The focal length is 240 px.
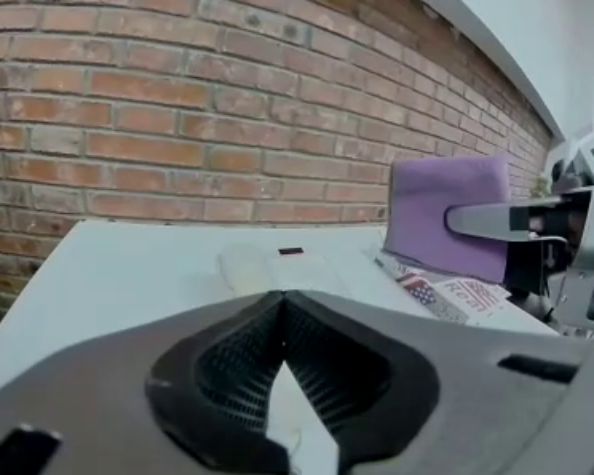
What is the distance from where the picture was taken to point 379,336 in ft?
0.257

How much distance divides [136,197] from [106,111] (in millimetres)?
180

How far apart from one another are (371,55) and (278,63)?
0.861ft

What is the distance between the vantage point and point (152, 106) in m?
0.356

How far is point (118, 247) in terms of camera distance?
0.363 m

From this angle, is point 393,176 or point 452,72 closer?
point 393,176

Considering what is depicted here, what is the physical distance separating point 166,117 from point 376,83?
51.7 cm

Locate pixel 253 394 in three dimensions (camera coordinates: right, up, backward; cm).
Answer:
(-1.7, -6.5, -9.5)

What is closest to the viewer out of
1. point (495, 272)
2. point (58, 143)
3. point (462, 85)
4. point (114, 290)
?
point (495, 272)

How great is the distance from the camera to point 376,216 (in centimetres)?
73.3

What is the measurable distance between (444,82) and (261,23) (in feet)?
2.116

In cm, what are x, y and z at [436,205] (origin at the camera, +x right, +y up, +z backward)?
(13.7, 2.6, -22.1)

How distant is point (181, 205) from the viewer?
0.470 metres

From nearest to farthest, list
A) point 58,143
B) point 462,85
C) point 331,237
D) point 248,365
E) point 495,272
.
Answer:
point 248,365 → point 495,272 → point 58,143 → point 331,237 → point 462,85

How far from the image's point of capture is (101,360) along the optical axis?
0.056 m

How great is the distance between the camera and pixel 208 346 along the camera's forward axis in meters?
0.070

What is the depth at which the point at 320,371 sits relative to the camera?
0.316 ft

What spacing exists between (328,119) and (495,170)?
16.40 inches

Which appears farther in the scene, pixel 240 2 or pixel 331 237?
pixel 331 237

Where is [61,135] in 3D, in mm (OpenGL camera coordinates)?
(-443, 164, -305)

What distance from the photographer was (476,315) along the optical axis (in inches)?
13.36

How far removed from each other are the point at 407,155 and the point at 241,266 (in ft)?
2.112

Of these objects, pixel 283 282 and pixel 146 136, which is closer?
pixel 283 282
